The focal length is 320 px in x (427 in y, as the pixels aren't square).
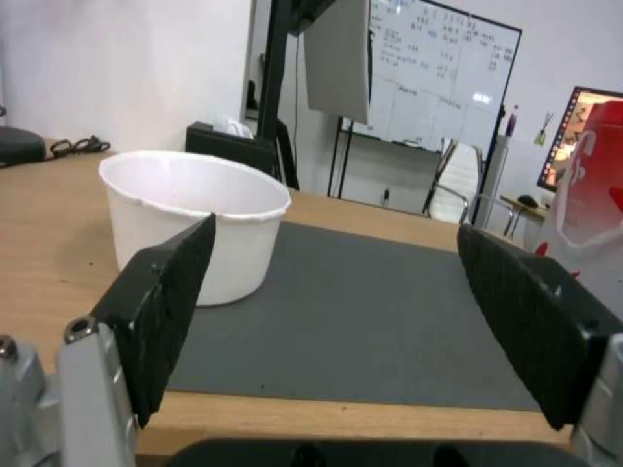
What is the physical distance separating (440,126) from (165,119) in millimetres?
2814

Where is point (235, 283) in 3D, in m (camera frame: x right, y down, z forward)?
(-0.087, 0.040, 0.364)

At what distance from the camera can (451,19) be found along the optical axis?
2.747 metres

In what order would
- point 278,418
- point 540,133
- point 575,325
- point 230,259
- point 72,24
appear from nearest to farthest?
1. point 575,325
2. point 278,418
3. point 230,259
4. point 72,24
5. point 540,133

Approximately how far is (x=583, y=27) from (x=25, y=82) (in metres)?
4.145

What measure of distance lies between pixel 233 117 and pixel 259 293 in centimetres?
50.5

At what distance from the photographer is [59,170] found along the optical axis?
596mm

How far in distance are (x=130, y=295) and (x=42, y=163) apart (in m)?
0.715

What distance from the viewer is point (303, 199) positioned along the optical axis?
817mm

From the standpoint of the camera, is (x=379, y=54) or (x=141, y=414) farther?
(x=379, y=54)

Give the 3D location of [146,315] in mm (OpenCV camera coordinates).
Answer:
(-42, 15, 81)

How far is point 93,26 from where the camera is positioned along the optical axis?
0.702m

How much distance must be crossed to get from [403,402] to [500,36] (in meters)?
3.377

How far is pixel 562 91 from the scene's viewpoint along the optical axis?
10.216 feet

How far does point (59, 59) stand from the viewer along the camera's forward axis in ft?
2.313

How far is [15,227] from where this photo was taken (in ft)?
1.343

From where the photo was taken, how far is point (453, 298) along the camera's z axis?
53.4 cm

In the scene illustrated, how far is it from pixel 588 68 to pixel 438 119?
1577mm

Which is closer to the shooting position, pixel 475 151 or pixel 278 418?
pixel 278 418

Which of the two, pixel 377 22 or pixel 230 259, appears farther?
pixel 377 22

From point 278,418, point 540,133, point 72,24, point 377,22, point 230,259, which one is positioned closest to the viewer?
point 278,418

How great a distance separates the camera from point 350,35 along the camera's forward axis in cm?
168.0

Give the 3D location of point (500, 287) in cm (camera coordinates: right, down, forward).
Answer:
(5.9, 1.2, 9.7)
